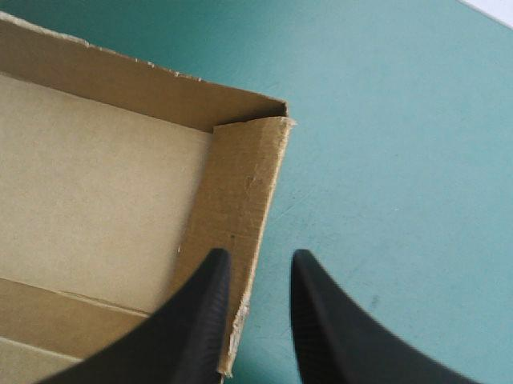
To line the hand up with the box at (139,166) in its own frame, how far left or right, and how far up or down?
left by 4.2 inches; down by 1.9 inches
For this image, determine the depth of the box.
14.2 inches
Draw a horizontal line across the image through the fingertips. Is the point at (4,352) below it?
yes
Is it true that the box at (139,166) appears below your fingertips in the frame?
no
